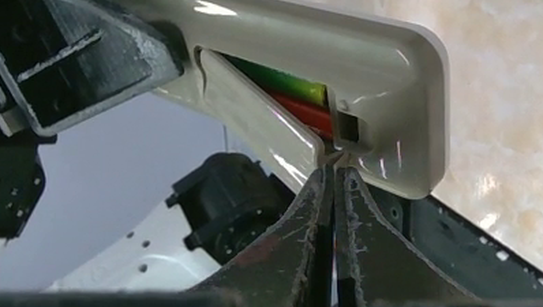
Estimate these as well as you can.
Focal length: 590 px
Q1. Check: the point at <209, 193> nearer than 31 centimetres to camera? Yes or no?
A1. no

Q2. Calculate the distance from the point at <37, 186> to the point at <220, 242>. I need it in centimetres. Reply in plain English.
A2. The distance separating the point at <37, 186> and the point at <220, 242> is roughly 16.2 centimetres.

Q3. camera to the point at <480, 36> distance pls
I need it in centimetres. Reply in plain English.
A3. In this image, the depth of the point at <480, 36> is roughly 35.2 centimetres.

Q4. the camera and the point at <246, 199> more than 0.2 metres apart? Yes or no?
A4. yes

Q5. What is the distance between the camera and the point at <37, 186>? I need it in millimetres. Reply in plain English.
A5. The estimated depth of the point at <37, 186> from the camera is 360 millimetres.

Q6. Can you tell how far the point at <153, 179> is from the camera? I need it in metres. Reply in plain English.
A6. Along the camera's viewing axis, the point at <153, 179> is 0.827 metres out.

